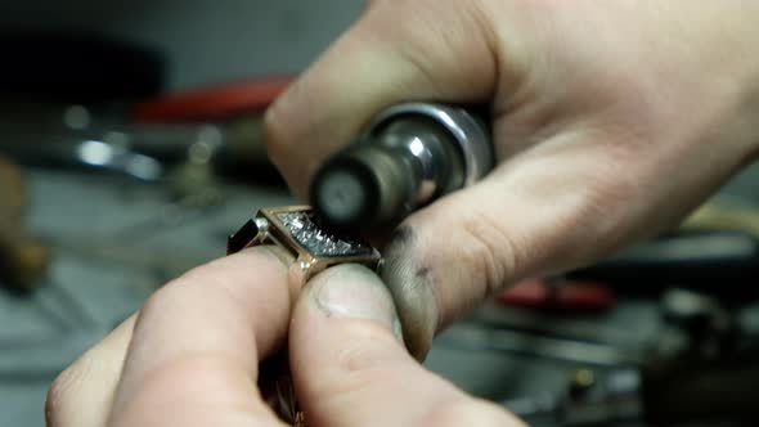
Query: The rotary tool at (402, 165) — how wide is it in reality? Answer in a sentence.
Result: The real width of the rotary tool at (402, 165) is roughly 2.1 cm.
